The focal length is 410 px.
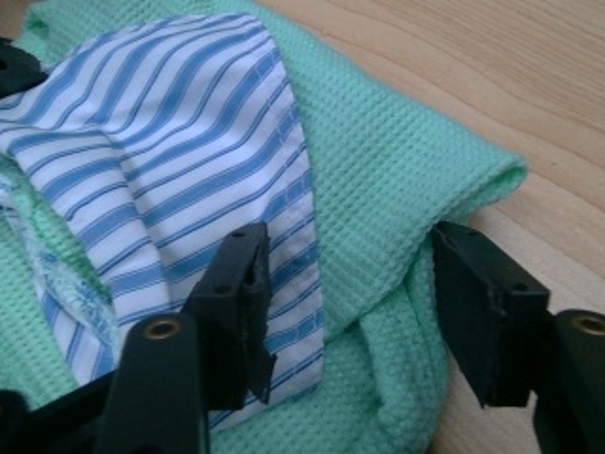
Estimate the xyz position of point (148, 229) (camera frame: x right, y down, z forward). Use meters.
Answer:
(-0.034, 0.001, 0.091)

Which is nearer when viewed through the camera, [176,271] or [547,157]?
[176,271]

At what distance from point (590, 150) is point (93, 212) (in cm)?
14.1

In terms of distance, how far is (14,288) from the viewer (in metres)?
0.111

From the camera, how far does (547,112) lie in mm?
133

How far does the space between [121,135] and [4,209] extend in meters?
0.031

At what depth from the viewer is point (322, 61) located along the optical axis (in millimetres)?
111

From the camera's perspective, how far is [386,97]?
115mm

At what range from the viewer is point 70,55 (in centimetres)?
12.1

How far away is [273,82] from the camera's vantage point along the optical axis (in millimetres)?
103

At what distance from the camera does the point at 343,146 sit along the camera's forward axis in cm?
9.9

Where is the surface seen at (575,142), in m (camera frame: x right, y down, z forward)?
(0.087, -0.027, 0.127)

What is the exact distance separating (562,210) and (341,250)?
74 millimetres

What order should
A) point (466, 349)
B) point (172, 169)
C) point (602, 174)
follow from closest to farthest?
1. point (466, 349)
2. point (172, 169)
3. point (602, 174)

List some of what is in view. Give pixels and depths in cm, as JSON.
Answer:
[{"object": "green cloth", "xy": [388, 171], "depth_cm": 9.9}, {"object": "striped cloth", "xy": [171, 142], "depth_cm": 10.3}]

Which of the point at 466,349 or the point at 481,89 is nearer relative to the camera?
the point at 466,349

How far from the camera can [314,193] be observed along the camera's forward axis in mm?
94

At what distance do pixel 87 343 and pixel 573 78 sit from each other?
16.5cm
